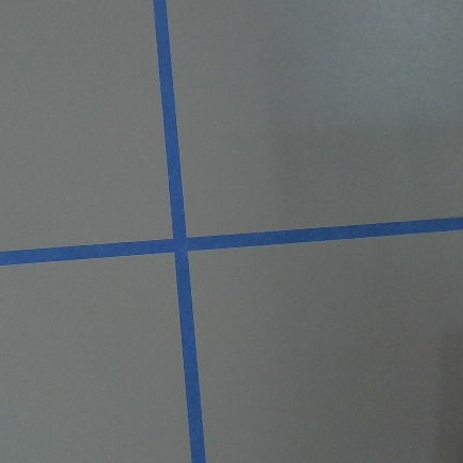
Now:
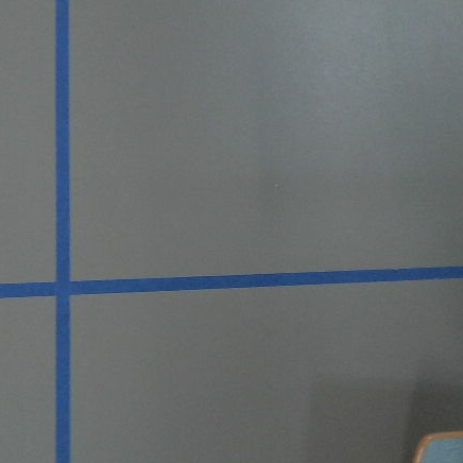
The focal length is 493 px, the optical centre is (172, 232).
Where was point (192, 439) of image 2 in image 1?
[319, 391]
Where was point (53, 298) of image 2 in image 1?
[172, 255]
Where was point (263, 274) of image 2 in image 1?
[380, 223]
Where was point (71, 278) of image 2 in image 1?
[188, 234]
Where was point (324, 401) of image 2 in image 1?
[453, 351]
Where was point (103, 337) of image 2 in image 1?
[223, 291]
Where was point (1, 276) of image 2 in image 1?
[121, 235]
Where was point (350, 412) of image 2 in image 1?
out of view
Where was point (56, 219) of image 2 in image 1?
[169, 178]
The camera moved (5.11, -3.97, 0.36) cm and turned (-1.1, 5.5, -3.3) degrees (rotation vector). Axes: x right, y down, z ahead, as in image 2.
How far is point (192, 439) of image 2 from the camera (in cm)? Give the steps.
Same point in image 1: (319, 391)
Lens distortion: small
Without the rotation = (319, 391) rotated by (1.1, -5.5, 3.3) degrees = (259, 384)
Shift in x = 259 - 192 = 67 px
Pixels from centre = 259 - 172 = 87 px
Depth = (focal length · move right - pixels from centre · move ahead) / shift = (493 · 5.11 - 87 · 0.36) / 67 = (2519.23 - 31.32) / 67 = 2487.91 / 67 = 37.1 cm
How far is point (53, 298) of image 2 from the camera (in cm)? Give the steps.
Same point in image 1: (172, 255)
Lens distortion: small
Without the rotation = (172, 255) rotated by (1.1, -5.5, 3.3) degrees = (124, 244)
Shift in x = 124 - 53 = 71 px
Pixels from centre = 124 - 172 = -48 px
Depth = (focal length · move right - pixels from centre · move ahead) / shift = (493 · 5.11 - (-48) · 0.36) / 71 = (2519.23 - (-17.28)) / 71 = 2536.51 / 71 = 35.7 cm
